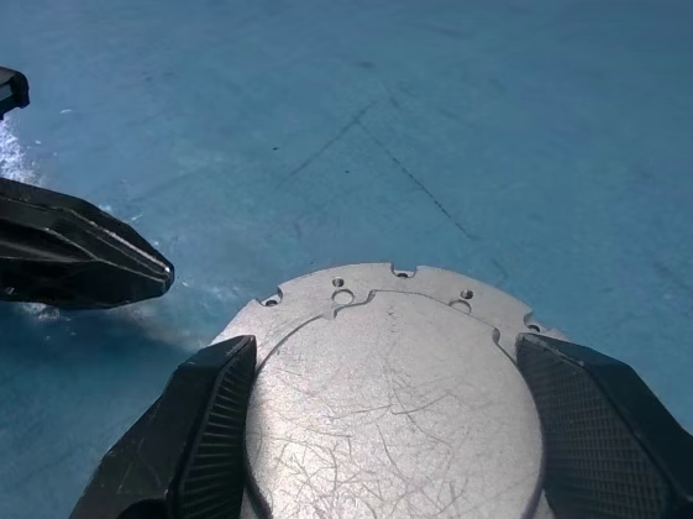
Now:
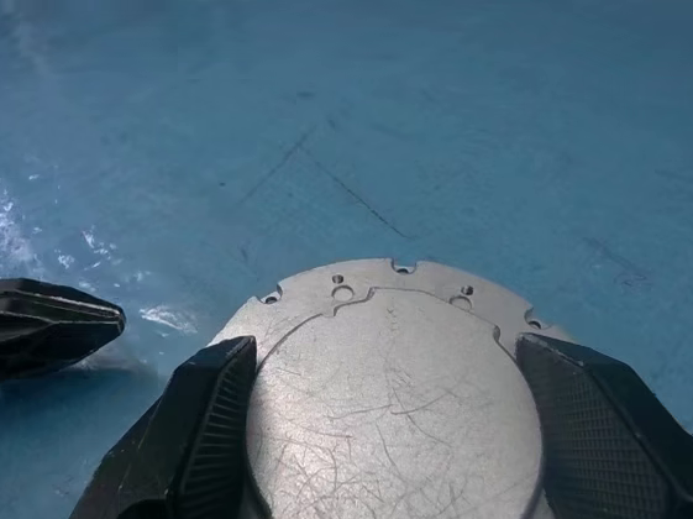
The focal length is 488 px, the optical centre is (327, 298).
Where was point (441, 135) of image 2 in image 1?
[509, 129]
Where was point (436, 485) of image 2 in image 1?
moved
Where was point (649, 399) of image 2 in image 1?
on the gripper
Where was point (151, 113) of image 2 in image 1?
[196, 57]
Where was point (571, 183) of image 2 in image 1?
[644, 202]
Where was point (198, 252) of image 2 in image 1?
[247, 221]
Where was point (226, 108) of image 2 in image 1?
[279, 64]
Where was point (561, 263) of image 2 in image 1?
[631, 288]
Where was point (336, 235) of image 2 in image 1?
[396, 223]
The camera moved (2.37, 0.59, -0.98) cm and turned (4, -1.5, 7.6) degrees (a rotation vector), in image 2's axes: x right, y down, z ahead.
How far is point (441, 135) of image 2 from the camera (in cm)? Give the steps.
Same point in image 1: (509, 129)
Lens distortion: small
Without the rotation = (509, 129) rotated by (-4, 1.5, -7.6) degrees = (498, 142)
Parallax in x = 498 − 441 = 57 px
Pixels from centre = 498 − 327 = 171 px
Depth = (focal length × move right − pixels from centre × move ahead) / parallax = (488 × 2.37 − 171 × (-0.98)) / 57 = (1156.56 − (-167.58)) / 57 = 1324.14 / 57 = 23.2 cm
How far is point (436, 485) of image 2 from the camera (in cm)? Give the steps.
Same point in image 1: it moved, so can't triangulate
Depth by eye ≈ 8.1 cm
